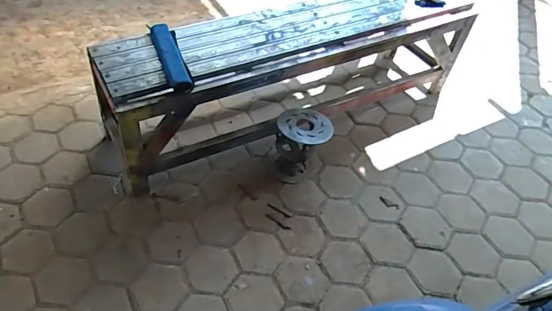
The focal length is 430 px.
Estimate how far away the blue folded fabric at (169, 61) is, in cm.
166.8
